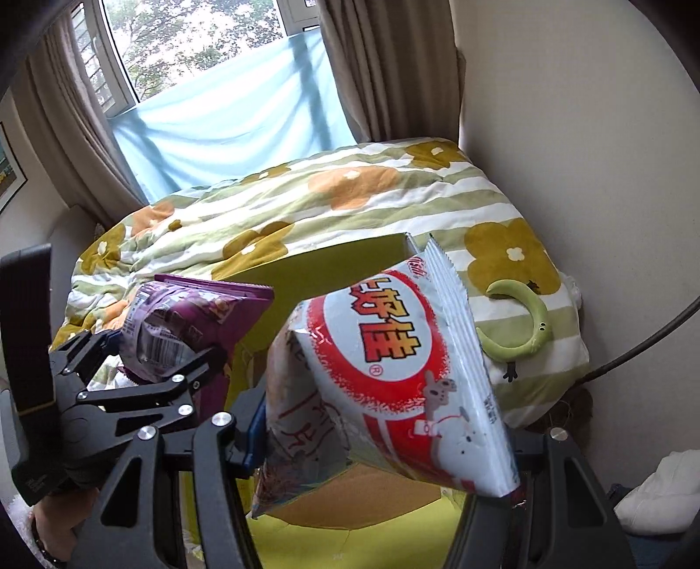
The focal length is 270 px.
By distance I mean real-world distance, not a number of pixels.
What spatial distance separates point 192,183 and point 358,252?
1.48 metres

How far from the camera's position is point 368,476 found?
0.25m

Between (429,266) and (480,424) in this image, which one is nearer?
(480,424)

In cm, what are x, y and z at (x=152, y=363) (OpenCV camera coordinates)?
(-12.8, 4.2, 13.4)

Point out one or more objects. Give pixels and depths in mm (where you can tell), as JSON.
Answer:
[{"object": "red-and-white shrimp chip bag", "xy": [394, 377], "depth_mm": 67}, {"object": "green ring toy", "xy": [525, 324]}]

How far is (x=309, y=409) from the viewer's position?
0.08m

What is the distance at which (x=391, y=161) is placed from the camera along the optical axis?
36.25 inches

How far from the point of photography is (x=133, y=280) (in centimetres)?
86.4

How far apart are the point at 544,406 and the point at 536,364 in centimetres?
12.6

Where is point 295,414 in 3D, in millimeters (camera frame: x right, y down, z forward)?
(-18, 37, 79)

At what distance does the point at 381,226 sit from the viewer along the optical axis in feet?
2.44

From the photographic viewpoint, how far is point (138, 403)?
9.1 cm

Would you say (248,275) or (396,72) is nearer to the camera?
(248,275)

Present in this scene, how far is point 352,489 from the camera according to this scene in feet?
0.79

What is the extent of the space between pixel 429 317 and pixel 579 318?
837mm

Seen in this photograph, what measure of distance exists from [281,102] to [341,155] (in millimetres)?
476

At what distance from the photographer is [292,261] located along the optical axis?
11.32 inches

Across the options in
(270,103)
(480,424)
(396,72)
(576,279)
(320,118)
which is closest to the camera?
(480,424)
